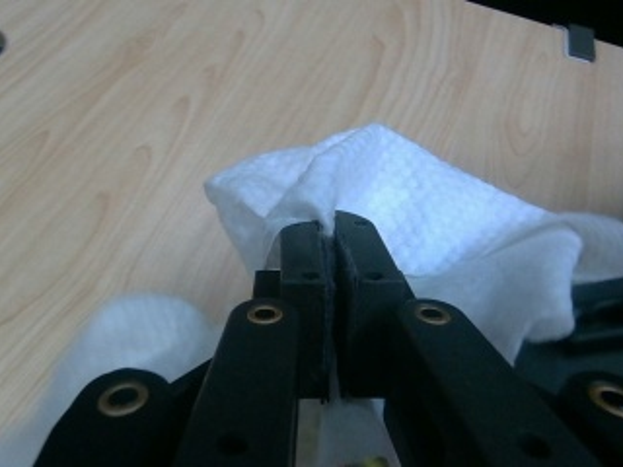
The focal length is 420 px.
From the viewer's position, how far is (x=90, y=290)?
0.684 feet

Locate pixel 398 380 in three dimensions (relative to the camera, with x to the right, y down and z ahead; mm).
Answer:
(15, 25, 74)

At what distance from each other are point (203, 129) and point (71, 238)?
0.106 meters

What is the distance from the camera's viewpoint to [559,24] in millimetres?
400

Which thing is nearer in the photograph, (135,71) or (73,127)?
(73,127)

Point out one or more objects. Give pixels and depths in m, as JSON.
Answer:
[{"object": "white wipe", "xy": [417, 209], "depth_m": 0.140}]

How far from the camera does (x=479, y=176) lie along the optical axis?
0.278 m

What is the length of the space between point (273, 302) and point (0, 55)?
33.3 cm

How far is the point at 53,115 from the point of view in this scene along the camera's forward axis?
26.3cm

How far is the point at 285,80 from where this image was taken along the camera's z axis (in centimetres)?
30.3

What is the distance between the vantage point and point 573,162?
0.294m

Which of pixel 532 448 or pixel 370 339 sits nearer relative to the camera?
pixel 532 448

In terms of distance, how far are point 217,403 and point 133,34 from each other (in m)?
0.335

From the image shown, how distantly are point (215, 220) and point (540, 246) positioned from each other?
0.559 feet

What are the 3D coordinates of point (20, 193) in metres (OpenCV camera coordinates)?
(-0.169, -0.023, 0.231)

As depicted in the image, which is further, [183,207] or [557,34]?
[557,34]

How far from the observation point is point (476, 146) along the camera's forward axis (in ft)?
0.957

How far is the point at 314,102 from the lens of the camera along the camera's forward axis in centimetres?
29.6
